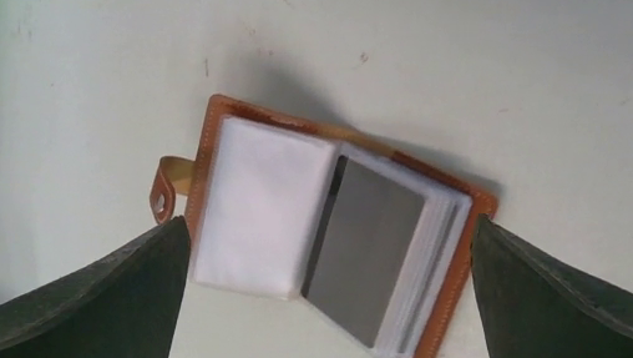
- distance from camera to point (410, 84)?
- Around 10.2 inches
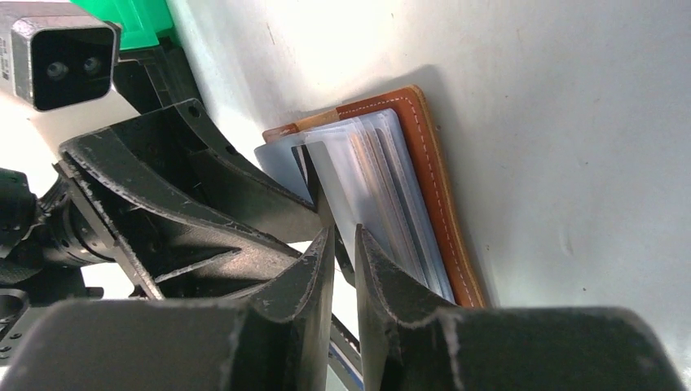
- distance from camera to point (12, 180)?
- Around 7.9 inches
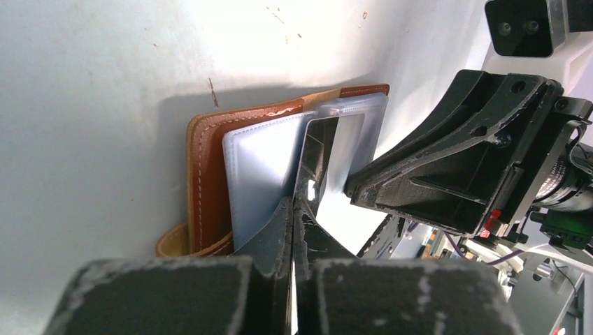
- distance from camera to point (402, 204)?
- Around 7.6 inches
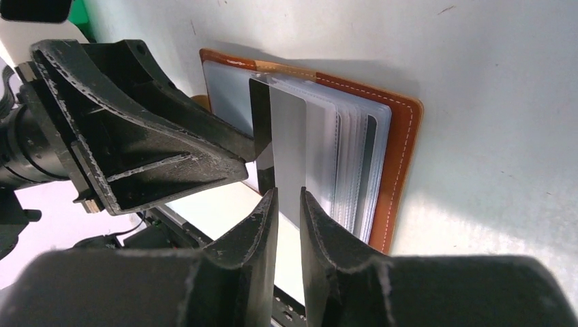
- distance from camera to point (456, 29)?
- Around 4.0 inches
